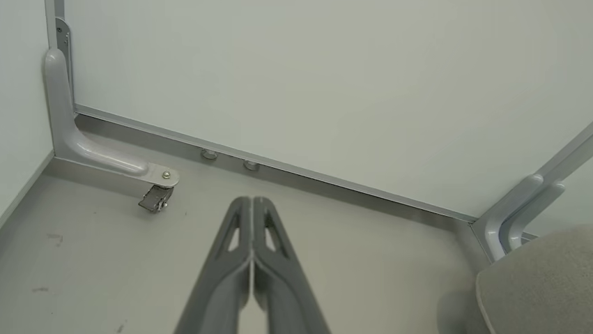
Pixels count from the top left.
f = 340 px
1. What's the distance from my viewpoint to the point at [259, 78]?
Approximately 59.2 cm.
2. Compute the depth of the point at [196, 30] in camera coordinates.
Looks like 52.9 cm.
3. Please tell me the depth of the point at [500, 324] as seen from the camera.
It's 55.3 cm away.
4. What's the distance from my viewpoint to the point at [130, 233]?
Its depth is about 53.8 cm.
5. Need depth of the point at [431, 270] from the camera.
It's 78.0 cm away.
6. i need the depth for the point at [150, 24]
I'd estimate 51.6 cm.
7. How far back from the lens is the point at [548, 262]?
Estimated at 52.9 cm.
